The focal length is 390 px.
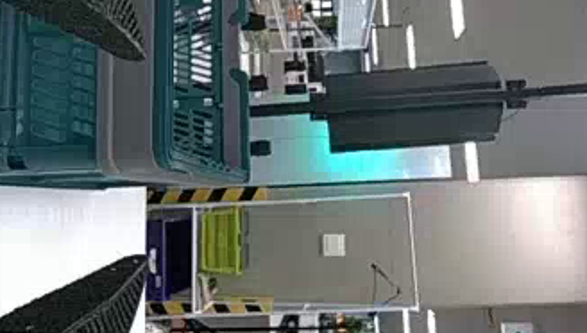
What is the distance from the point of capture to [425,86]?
153.4cm

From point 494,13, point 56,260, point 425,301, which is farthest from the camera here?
point 494,13

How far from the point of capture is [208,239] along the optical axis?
1987 mm

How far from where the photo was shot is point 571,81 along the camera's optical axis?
7.877 ft

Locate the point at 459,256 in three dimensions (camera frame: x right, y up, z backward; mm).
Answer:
(914, -499, -2134)

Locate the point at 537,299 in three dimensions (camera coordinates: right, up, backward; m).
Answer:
(1.308, -0.714, -2.059)

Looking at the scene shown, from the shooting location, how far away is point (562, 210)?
82.83 inches

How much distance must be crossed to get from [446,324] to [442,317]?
0.076 m

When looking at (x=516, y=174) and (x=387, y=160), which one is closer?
(x=387, y=160)

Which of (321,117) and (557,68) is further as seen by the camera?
(557,68)

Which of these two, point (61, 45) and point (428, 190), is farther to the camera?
point (428, 190)

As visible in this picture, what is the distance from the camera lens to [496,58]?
133.38 inches

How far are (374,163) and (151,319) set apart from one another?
5.110ft

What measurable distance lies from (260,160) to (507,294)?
1.560 m

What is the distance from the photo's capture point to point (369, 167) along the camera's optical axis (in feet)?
7.486

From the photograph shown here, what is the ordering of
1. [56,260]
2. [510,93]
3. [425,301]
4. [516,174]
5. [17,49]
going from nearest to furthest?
1. [17,49]
2. [56,260]
3. [510,93]
4. [425,301]
5. [516,174]

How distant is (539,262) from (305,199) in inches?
51.85

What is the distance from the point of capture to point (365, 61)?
291.88 inches

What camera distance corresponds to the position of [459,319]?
3863 mm

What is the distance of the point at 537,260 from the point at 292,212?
136.7 centimetres

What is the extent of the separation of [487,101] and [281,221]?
1276mm

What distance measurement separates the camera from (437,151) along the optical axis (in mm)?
2258

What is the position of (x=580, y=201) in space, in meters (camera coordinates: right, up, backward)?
(1.584, -0.193, -2.100)
